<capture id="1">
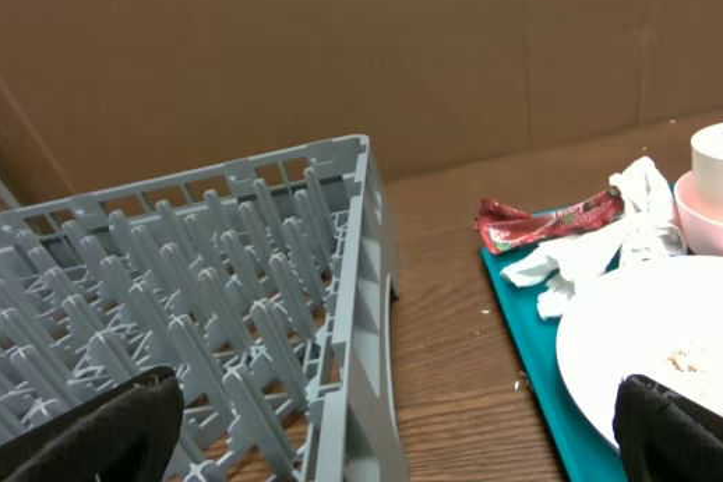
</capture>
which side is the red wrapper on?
right

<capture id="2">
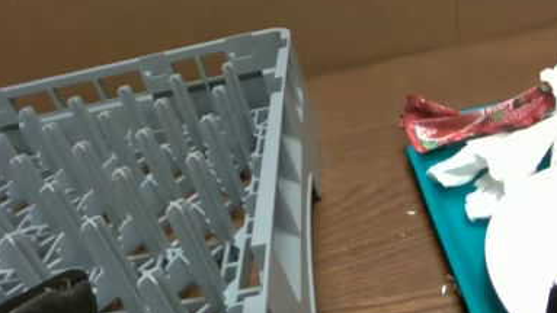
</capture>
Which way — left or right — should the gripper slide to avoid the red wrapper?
left

